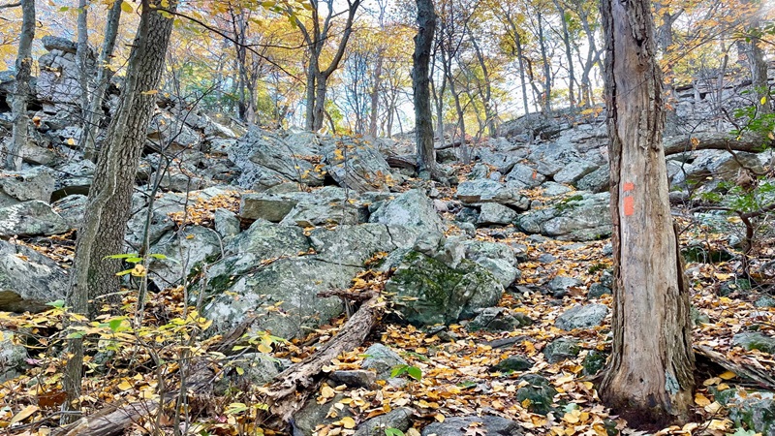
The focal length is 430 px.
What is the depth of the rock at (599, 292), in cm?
495.3
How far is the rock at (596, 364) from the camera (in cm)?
329.3
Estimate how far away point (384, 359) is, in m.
3.32
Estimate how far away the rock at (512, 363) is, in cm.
353.9
